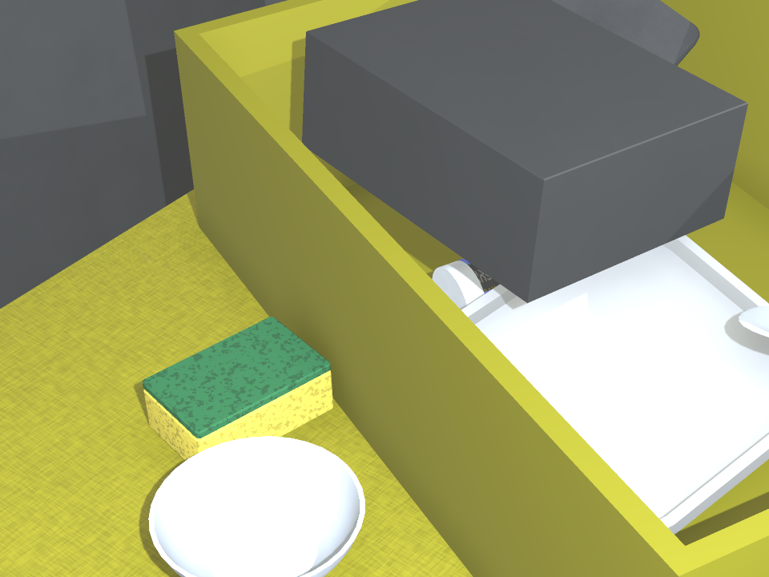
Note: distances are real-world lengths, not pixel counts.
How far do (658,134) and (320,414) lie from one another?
286 mm

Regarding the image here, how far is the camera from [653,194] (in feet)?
3.36

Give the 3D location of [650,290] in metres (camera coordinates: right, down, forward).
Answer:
(0.177, 0.001, 1.070)

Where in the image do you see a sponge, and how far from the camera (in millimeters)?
[239,389], 1025 millimeters

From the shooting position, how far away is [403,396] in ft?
3.13

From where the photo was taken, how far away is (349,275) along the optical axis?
0.97 m

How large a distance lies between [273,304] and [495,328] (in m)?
0.17

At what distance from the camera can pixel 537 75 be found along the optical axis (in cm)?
105.7

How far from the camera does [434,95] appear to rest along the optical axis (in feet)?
3.36

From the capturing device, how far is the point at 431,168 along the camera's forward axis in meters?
1.03

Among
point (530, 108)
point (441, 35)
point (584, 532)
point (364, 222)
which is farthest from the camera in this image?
point (441, 35)

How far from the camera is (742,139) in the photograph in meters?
1.23

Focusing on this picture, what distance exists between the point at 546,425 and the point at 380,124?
0.33 meters

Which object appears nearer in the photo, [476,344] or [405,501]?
[476,344]

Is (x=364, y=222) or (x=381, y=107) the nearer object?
(x=364, y=222)

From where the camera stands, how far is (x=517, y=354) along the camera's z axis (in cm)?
103.4

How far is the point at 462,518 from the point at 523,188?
0.654 ft

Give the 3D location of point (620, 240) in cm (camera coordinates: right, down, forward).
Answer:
(15.1, -3.1, 102.6)
